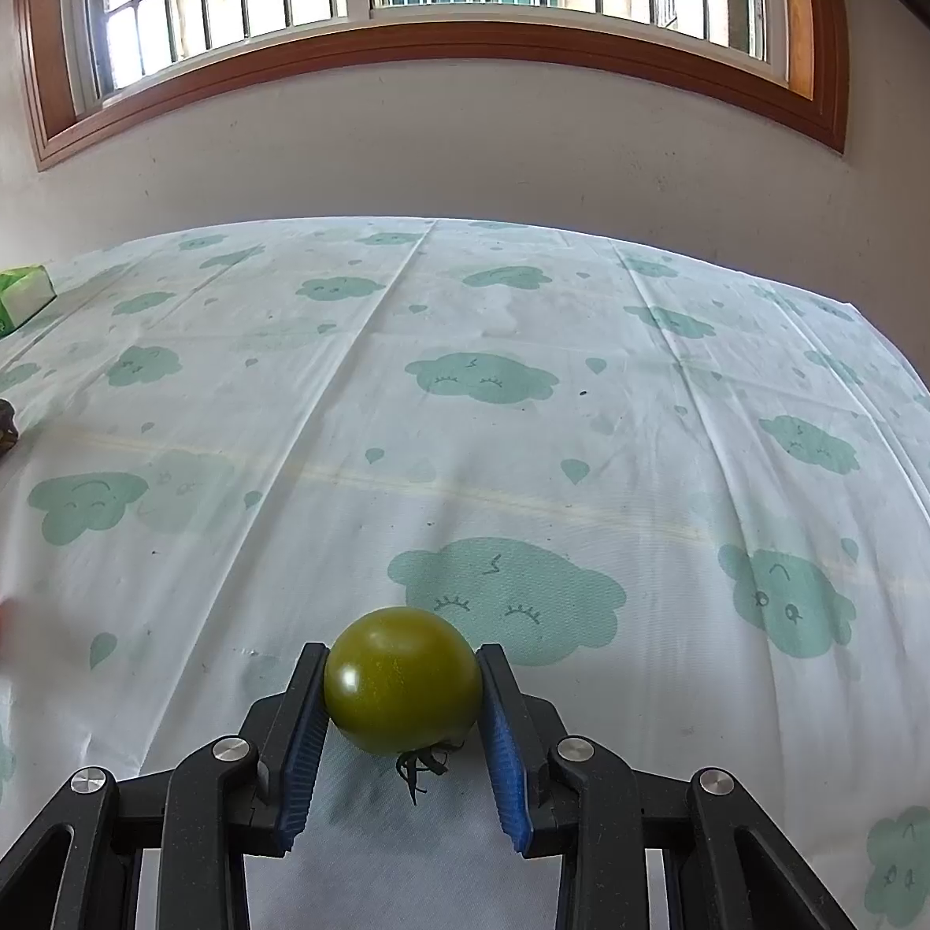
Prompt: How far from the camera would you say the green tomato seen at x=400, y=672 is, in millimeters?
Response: 99 millimetres

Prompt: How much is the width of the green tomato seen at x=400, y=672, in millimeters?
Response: 35 millimetres

